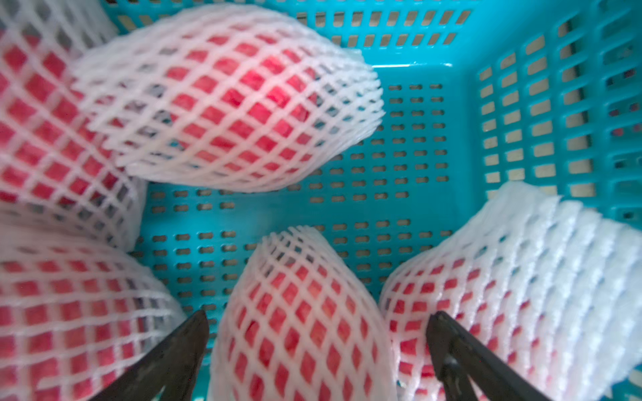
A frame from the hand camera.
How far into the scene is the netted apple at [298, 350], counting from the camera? Approximately 7.9cm
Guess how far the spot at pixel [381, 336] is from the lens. Approximately 9.5cm
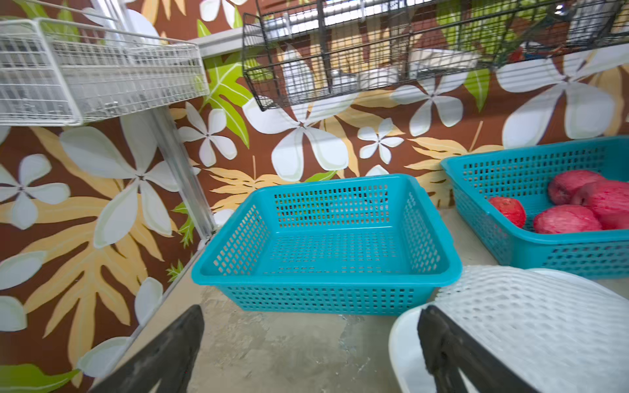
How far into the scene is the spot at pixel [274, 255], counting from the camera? Approximately 46.5cm
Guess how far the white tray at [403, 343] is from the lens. Approximately 23.9cm
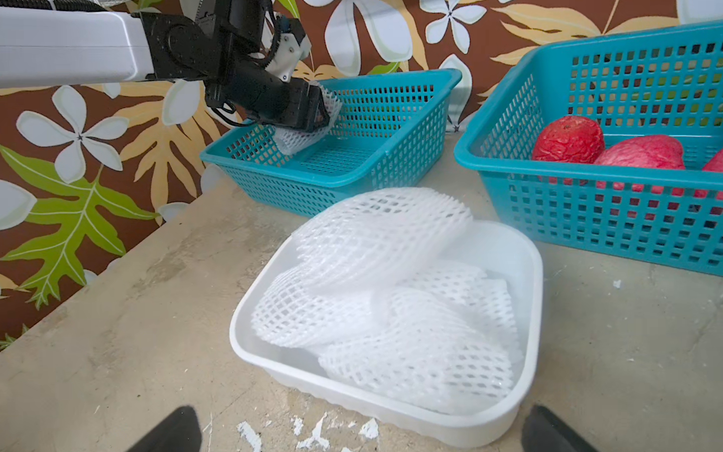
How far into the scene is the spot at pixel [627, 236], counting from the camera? Approximately 27.8cm
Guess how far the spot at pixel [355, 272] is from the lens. Approximately 24.6cm
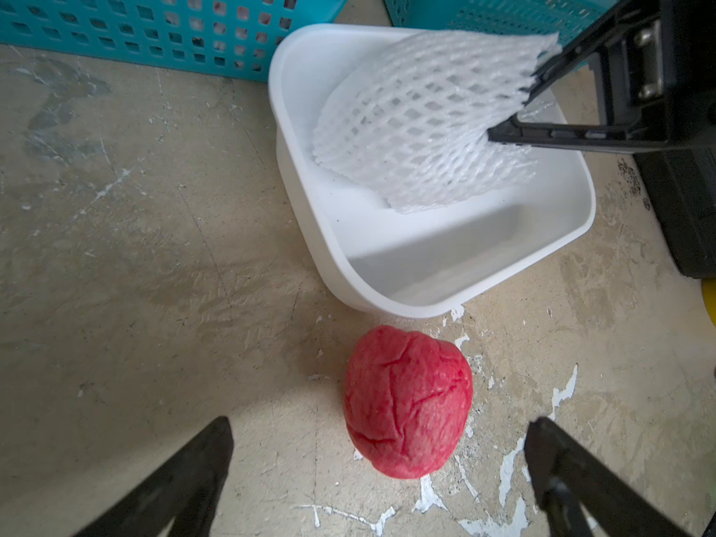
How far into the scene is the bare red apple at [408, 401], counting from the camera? Approximately 13.9cm
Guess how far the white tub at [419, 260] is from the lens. Approximately 23.1cm
